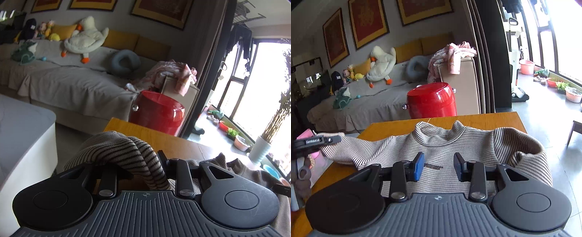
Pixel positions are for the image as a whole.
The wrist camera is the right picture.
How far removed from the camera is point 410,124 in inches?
17.15

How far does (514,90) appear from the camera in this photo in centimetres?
157.7

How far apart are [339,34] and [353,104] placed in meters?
1.64

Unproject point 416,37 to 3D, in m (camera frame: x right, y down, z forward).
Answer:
(-0.291, -1.119, 1.501)

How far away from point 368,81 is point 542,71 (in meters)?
3.48

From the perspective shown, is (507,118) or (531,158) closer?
(531,158)

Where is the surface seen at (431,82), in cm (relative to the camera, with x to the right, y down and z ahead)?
(-5.2, -31.7, 101.0)

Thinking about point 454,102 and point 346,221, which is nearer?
point 346,221

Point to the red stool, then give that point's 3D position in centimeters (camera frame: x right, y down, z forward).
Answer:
(431, 100), at (-3.3, -10.9, 63.3)

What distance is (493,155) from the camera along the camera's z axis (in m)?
0.21

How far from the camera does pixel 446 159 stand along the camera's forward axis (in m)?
0.25

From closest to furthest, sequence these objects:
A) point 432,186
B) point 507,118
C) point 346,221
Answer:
1. point 346,221
2. point 432,186
3. point 507,118

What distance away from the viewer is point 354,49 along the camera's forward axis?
1.72 metres

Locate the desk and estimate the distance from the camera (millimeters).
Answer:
(482, 118), 364 millimeters

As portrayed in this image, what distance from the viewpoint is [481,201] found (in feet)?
0.17

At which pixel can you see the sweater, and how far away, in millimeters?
(445,146), 278 millimeters

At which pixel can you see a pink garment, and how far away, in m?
(455, 52), 0.766 m

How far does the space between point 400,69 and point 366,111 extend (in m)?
0.70

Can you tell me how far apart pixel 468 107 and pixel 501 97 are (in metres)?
0.69

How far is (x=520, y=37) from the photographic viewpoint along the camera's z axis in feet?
9.11

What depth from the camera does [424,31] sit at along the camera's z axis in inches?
56.79
